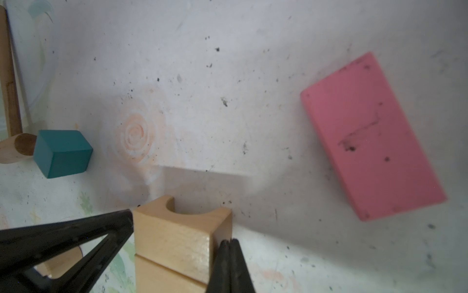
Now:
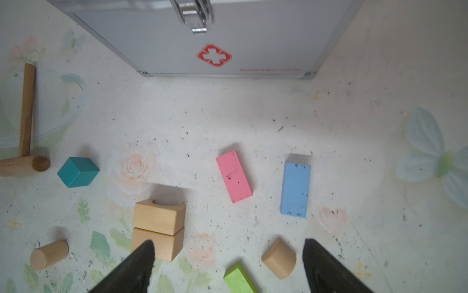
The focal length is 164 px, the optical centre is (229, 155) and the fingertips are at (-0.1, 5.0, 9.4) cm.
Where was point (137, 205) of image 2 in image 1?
[138, 216]
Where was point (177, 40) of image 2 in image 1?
out of view
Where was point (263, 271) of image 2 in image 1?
out of view
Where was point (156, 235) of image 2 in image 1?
[173, 277]
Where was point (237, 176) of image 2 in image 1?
[381, 138]
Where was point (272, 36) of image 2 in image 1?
out of view
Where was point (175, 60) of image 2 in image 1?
out of view
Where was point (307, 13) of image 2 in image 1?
out of view
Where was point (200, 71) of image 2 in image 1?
out of view
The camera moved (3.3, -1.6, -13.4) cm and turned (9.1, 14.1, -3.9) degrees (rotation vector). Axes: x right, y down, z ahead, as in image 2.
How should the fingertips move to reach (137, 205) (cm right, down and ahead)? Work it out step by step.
In image 1: (138, 216)
Lens distortion: small
With the camera's turn undone = (138, 216) rotated by (-9.1, -14.1, 3.9) degrees = (57, 255)
Disparity in x = 57 - 137 = -80 px
Pixels from centre = 57 - 229 = -172 px
Depth = (focal length * move right - pixels from centre * move ahead) / disparity = (164 * 3.3 - (-172) * (-13.4)) / (-80) = (541.2 - 2304.8) / (-80) = -1763.6 / (-80) = 22.0 cm
Right of the camera ≈ -12.3 cm
Down from the camera ≈ 6.3 cm
From the fingertips = (right, down, depth) - fingertips = (-12.3, 6.3, 22.0) - (-0.1, 5.0, 9.4) = (-12.2, 1.3, 12.6) cm
Is that point where the fingertips would close? no
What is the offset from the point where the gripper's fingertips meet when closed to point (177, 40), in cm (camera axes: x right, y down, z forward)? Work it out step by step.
In image 1: out of view, so can't triangulate
Estimated depth ≈ 16.9 cm
Right of the camera ≈ -5.4 cm
Down from the camera ≈ -11.0 cm
From the fingertips = (right, down, depth) - fingertips = (-5.4, -11.0, 16.9) - (-0.1, 5.0, 9.4) = (-5.3, -16.0, 7.5) cm
Is that point where the fingertips would close? no
